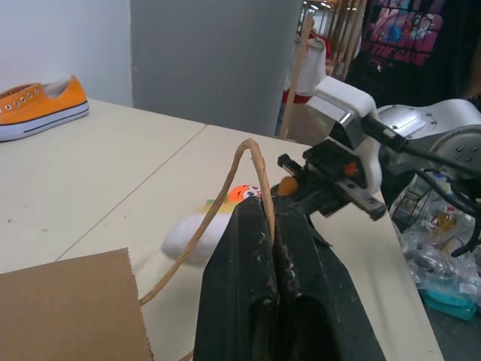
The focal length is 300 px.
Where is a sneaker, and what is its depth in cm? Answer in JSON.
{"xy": [32, 108], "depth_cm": 51.4}
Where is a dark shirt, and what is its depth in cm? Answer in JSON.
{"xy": [419, 43], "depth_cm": 87.8}
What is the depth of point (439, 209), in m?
1.299
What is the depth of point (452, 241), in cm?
119.3
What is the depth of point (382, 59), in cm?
90.8
